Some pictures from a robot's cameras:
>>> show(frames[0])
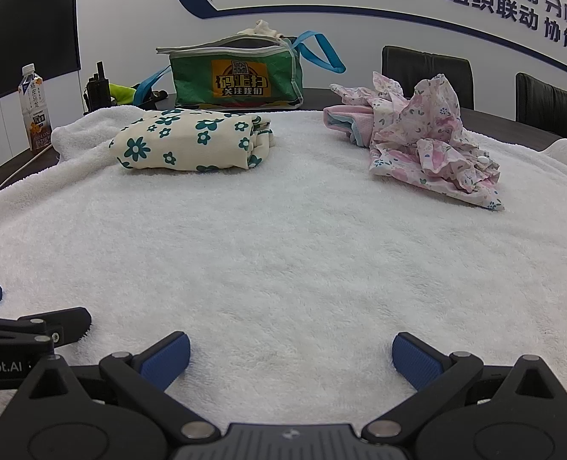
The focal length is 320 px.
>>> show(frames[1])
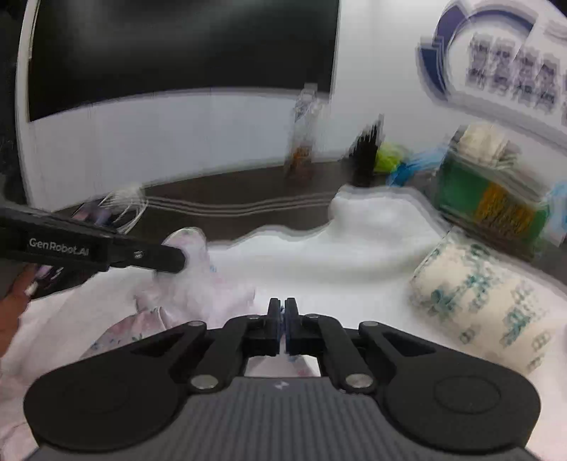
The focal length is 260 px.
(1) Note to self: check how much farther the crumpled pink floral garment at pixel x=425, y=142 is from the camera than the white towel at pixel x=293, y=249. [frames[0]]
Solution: 7.1 centimetres.
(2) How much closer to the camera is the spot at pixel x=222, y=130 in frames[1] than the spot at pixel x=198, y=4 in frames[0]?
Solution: 30.1 centimetres.
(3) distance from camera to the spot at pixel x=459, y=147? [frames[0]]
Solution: 28.2 centimetres.
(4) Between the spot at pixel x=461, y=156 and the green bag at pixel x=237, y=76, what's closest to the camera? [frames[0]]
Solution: The spot at pixel x=461, y=156.
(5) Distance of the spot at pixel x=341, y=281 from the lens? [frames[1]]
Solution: 27.8 centimetres.
